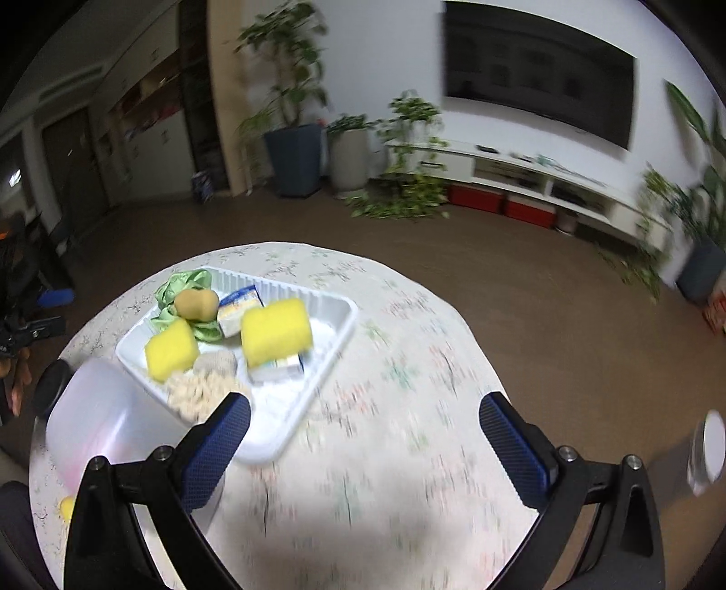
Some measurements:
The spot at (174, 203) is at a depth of 227.5 cm.
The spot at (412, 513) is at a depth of 16.8 cm.
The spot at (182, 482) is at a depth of 5.4 cm.
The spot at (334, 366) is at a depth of 27.1 cm.
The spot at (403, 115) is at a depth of 132.6 cm.
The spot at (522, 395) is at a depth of 72.7 cm.
